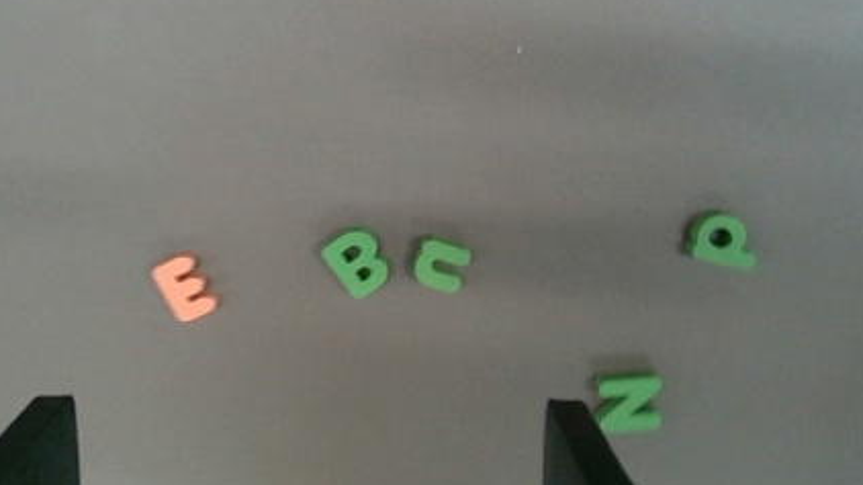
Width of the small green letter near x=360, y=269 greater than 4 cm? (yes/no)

no

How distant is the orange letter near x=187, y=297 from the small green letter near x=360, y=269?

8.7 cm

